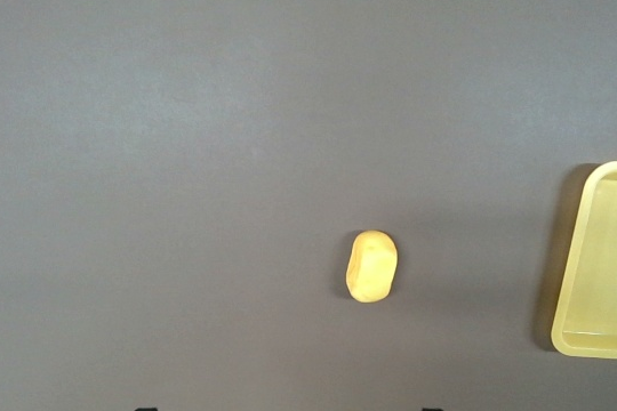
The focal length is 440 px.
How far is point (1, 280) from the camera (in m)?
0.605
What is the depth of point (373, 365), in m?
0.633
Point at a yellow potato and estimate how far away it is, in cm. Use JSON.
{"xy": [373, 265], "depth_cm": 54.2}
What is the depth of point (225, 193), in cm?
57.4
